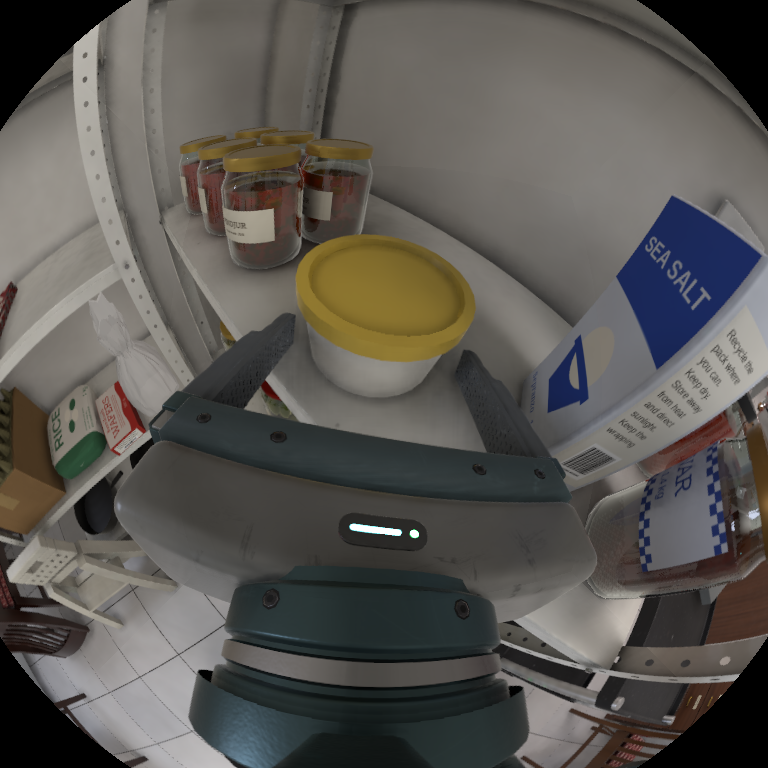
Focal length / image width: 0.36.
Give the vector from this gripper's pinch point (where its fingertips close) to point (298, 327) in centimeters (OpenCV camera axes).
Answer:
(-6.9, -2.0, 2.2)

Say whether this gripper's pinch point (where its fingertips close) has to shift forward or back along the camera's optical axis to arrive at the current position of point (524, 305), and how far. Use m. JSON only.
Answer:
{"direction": "forward", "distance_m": 0.117}

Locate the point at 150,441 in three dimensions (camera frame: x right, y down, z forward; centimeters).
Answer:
(-101.4, 25.0, 88.5)

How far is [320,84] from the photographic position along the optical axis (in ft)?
1.044

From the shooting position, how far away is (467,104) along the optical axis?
0.241 m

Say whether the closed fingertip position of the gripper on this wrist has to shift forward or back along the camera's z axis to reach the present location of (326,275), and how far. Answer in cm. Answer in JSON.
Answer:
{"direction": "back", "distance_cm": 3.3}

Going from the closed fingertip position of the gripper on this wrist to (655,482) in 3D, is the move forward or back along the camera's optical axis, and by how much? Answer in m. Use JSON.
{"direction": "back", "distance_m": 0.082}

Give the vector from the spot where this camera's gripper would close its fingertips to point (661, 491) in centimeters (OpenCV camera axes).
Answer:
(19.5, 10.3, -9.5)

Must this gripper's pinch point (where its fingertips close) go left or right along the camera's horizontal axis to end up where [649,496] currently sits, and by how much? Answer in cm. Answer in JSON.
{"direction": "right", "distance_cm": 19.3}

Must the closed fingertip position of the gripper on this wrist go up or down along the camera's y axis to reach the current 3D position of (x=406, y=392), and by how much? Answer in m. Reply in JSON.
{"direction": "down", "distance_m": 0.036}

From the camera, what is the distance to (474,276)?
33.2cm

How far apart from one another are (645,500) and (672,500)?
27 millimetres

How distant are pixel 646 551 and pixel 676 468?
0.206 ft

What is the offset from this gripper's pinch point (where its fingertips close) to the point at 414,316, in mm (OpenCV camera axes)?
(23, -12, -40)

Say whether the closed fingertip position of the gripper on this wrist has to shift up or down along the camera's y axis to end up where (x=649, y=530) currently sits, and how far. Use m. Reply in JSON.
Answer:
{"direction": "down", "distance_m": 0.126}

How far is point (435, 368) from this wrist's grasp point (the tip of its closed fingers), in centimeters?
5.7

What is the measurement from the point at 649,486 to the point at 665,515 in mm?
36

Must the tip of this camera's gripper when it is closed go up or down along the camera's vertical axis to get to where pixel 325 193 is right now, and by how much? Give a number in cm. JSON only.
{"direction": "up", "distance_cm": 17.6}

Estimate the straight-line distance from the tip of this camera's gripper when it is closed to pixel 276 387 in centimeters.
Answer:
8.9

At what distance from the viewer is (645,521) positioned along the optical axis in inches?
4.36
